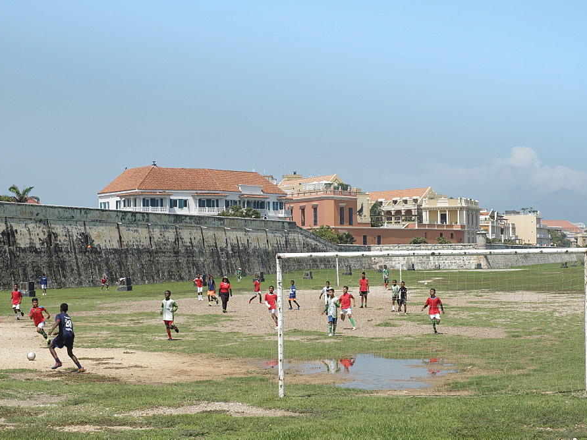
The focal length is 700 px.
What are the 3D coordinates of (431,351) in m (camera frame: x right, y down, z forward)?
(3.84, 3.65, 19.30)

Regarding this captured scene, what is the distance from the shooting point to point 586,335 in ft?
41.3

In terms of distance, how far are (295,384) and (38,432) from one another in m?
5.89

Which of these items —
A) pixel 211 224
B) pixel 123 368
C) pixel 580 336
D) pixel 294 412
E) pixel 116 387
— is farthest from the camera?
pixel 211 224

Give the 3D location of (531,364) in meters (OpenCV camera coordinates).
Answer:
(5.63, 3.42, 16.41)

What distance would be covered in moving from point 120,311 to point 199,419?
21.8m

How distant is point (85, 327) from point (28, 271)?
23.4 metres

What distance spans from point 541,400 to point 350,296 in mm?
12259

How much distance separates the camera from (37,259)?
1852 inches

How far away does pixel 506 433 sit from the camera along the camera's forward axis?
389 inches

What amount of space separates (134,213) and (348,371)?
41.9 meters

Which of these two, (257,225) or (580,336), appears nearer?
(580,336)

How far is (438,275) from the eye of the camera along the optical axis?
4747cm

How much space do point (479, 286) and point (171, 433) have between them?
2846 cm

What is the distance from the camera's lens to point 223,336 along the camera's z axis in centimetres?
2313

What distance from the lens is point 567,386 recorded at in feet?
43.4

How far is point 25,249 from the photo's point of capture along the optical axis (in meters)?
46.3

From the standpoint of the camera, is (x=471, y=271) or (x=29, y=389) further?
(x=471, y=271)

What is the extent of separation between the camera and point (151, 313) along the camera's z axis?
101ft

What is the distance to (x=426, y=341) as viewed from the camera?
21106mm

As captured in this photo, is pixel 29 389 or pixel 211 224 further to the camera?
pixel 211 224

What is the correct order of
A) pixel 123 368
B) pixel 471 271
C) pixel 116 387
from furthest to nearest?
pixel 471 271, pixel 123 368, pixel 116 387

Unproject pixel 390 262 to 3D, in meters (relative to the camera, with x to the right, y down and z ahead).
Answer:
(7.97, 3.50, 57.21)
